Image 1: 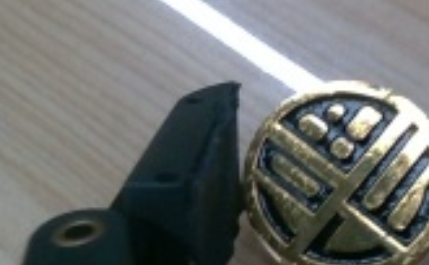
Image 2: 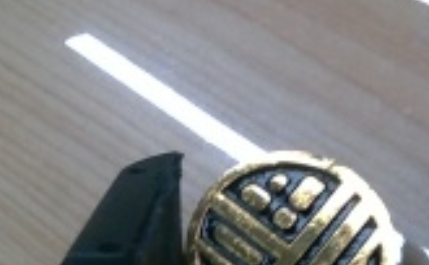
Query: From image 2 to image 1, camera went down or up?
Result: down
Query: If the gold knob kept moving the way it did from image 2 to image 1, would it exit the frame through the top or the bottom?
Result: the top
